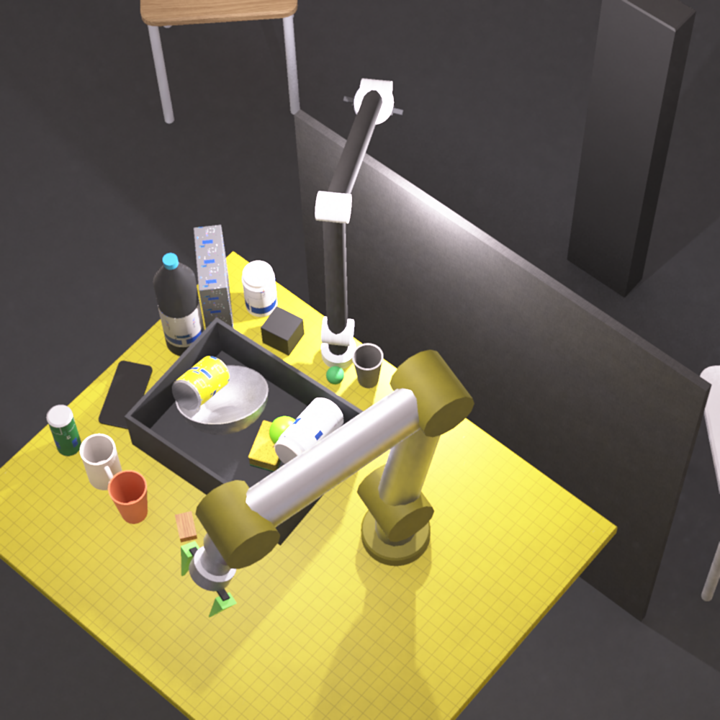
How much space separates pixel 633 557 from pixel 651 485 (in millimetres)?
375

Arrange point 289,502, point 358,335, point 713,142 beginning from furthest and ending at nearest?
point 713,142 > point 358,335 > point 289,502

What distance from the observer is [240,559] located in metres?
3.20

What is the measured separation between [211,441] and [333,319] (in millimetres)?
366

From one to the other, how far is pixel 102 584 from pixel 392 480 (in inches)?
25.77

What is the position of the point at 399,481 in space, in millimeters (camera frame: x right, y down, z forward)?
(76, 231, 3434)

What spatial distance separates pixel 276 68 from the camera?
5.52 metres

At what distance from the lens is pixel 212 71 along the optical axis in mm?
5518

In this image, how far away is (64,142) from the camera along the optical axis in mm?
5387

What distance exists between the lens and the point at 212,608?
3.33m

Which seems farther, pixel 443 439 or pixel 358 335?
pixel 358 335

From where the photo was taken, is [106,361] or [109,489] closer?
[109,489]

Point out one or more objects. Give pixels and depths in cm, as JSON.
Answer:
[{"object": "bowl", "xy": [231, 404], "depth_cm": 382.5}, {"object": "ball", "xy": [335, 375], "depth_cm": 384.6}]

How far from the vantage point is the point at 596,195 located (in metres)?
4.79

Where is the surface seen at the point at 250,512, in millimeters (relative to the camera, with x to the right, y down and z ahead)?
(-194, 269, 3182)

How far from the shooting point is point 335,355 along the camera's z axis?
12.713 feet

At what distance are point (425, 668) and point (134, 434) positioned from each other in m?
0.78

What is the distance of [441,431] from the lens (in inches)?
129.17
